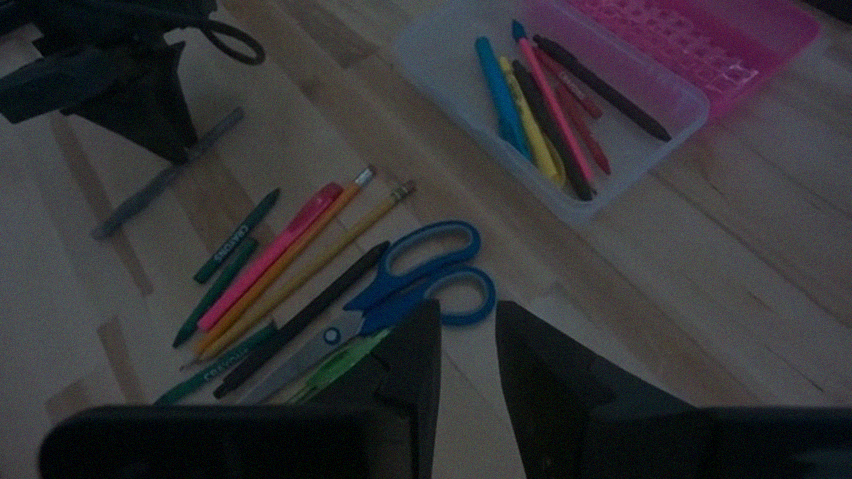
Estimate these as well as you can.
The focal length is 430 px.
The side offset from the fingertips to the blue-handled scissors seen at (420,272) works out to 1.5 cm to the left.
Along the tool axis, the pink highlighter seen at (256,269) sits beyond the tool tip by 17.5 cm.
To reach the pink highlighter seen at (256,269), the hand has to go left.
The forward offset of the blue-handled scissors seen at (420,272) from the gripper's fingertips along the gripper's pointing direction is 16.5 cm.
